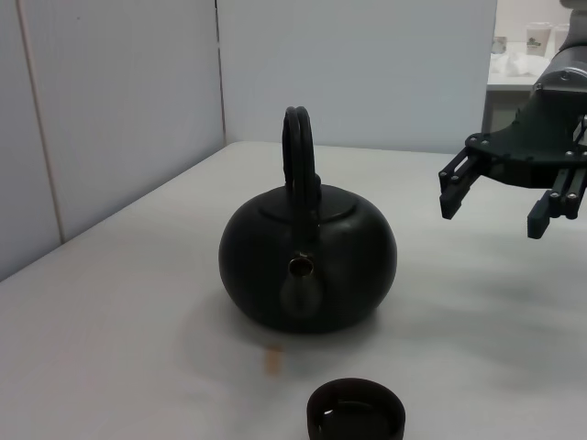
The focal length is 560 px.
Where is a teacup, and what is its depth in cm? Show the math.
Pixel: (356, 411)
Endpoints: (306, 408), (404, 408)
Apparent span = 404 - 306 = 98 px
Actual span ≈ 5.1 cm
Depth = focal length × actual span / apparent span = 560 × 5.1 / 98 = 29.1 cm
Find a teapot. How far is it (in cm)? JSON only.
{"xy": [309, 268], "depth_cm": 36.2}
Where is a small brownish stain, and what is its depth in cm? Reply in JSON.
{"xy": [271, 360], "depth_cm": 38.2}
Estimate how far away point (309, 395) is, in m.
0.350
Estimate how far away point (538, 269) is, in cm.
49.2
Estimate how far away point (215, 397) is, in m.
0.350
